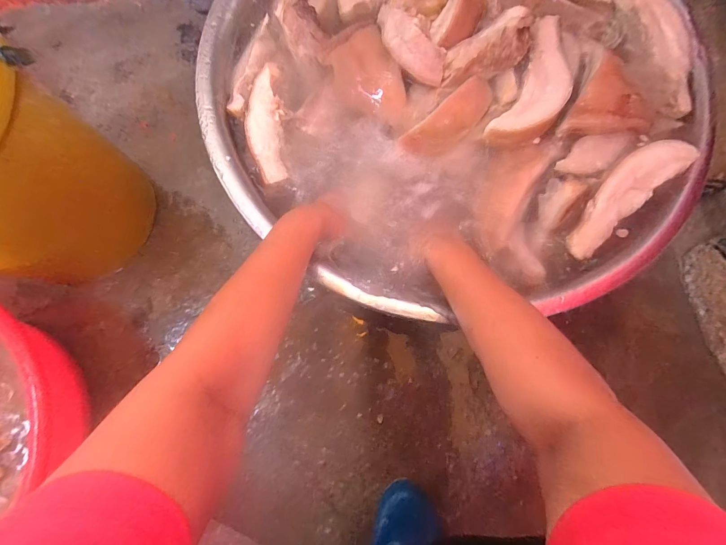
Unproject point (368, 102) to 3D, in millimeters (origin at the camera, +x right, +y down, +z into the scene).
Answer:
(7, -228, 450)

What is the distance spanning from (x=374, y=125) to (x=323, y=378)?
382 mm

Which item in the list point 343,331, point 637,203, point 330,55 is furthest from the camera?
point 343,331

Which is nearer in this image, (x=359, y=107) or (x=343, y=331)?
(x=359, y=107)

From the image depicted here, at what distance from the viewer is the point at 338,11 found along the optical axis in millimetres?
473

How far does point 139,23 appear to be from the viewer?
673mm

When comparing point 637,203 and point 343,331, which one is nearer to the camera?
point 637,203

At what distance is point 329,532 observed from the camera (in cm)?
48.9

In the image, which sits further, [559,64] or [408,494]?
[408,494]

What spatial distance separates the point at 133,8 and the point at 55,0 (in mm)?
138

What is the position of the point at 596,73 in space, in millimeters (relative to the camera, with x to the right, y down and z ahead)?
(294, -250, 422)

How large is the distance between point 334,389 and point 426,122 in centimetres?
41.2

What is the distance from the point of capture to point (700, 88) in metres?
0.429

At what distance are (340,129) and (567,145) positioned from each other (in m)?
0.293

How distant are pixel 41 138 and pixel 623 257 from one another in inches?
26.88

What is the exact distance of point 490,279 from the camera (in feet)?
1.090

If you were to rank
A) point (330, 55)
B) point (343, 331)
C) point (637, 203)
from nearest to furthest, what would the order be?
1. point (637, 203)
2. point (330, 55)
3. point (343, 331)

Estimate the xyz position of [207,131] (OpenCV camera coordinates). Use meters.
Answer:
(-0.195, -0.176, 0.420)

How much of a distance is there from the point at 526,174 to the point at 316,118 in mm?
282

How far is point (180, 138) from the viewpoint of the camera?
640 millimetres

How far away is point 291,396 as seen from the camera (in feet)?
1.752

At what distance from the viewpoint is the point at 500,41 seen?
0.420 m

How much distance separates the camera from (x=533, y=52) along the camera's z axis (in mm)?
444
